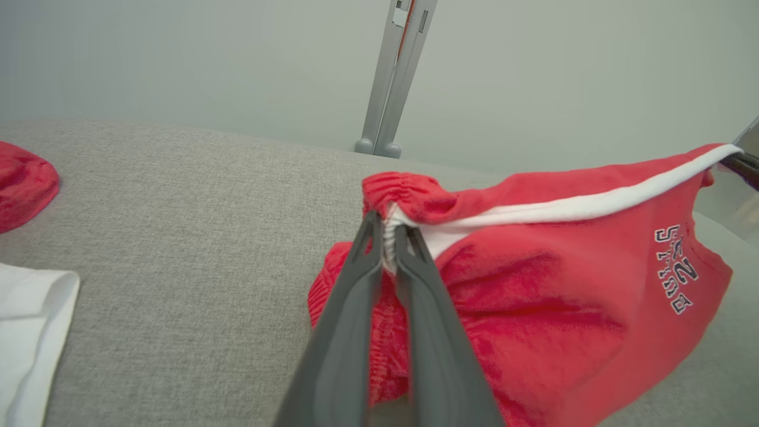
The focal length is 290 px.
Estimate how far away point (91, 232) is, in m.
0.167
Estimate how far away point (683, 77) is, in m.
0.604
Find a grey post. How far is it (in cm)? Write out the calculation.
Location: (394, 77)
Edge pixels: (375, 71), (412, 80)
Size in the image = sqrt((412 - 375)**2 + (80 - 71)**2) = 38 px
Actual size ~ 7.5 cm
Distance = focal length * actual size / size in the image = 290 * 7.5 / 38 = 57.2 cm
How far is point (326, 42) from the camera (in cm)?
51.2
